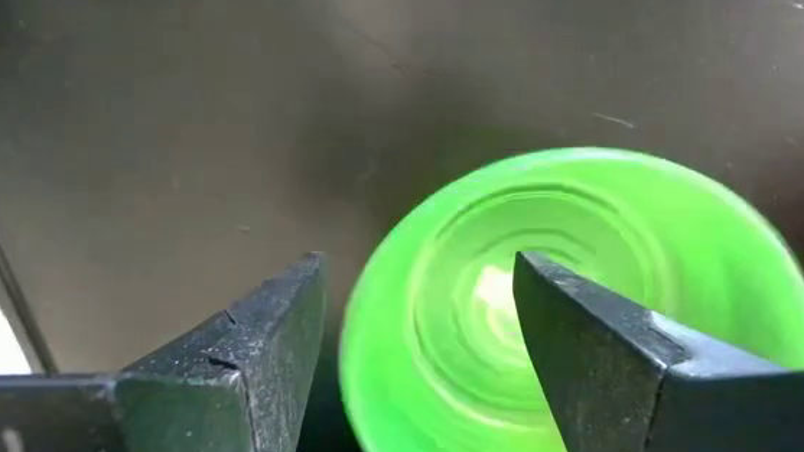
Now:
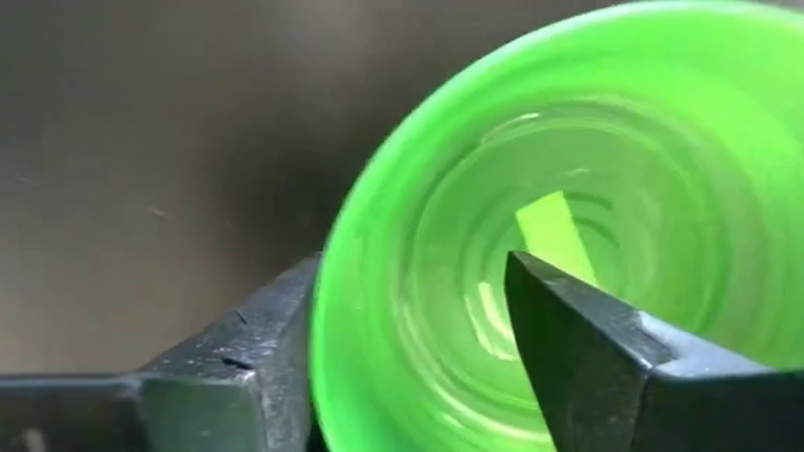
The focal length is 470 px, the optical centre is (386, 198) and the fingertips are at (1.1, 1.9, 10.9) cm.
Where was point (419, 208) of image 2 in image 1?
[448, 226]
